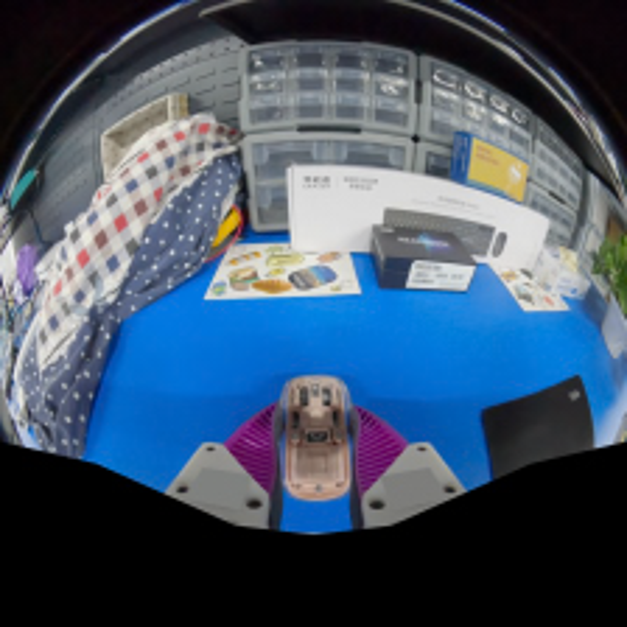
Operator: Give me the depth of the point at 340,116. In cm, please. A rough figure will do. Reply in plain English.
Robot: The distance from the camera to the point at 340,116 is 29 cm.
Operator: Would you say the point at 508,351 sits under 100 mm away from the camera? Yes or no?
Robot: No
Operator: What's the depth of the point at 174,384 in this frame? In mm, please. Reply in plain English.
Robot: Looking through the camera, the point at 174,384 is about 220 mm away.
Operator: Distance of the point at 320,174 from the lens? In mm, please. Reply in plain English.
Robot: From where the picture was taken, the point at 320,174 is about 308 mm away.
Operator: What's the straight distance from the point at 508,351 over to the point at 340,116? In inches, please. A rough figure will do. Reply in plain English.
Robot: The distance from the point at 508,351 to the point at 340,116 is 17 in.
